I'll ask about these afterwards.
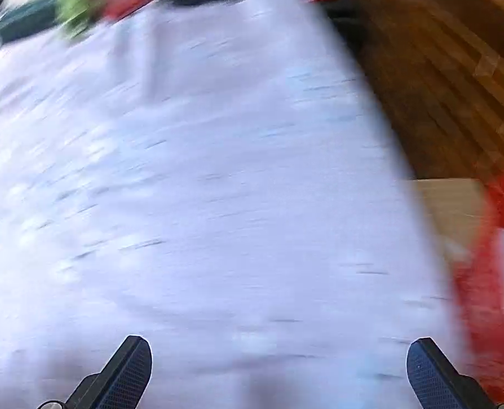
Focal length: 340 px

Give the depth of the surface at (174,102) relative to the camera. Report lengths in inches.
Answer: Its depth is about 11.6 inches.
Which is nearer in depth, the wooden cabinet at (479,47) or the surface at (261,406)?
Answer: The surface at (261,406) is the nearer one.
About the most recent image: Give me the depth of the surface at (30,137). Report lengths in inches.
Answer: It's about 11.0 inches away.
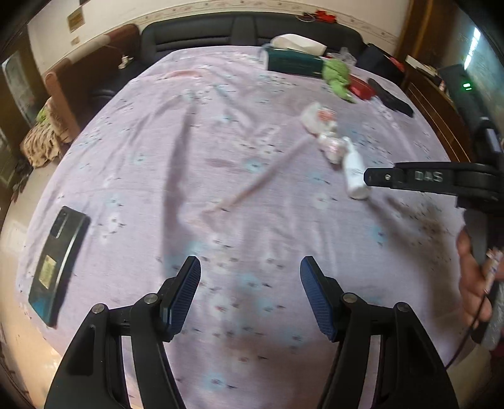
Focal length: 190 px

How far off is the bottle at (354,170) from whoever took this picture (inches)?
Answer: Depth: 8.1 inches.
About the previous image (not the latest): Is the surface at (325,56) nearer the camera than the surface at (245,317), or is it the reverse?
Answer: The nearer one is the surface at (245,317).
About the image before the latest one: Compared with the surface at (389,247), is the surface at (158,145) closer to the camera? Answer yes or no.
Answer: no
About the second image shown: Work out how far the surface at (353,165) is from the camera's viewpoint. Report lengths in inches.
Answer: Around 8.3 inches.
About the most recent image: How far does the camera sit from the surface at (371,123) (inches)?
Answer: The depth is 11.9 inches.
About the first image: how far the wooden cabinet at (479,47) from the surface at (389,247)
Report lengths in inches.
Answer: I get 22.4 inches.
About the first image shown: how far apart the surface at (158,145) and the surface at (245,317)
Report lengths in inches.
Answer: They're about 6.1 inches apart.
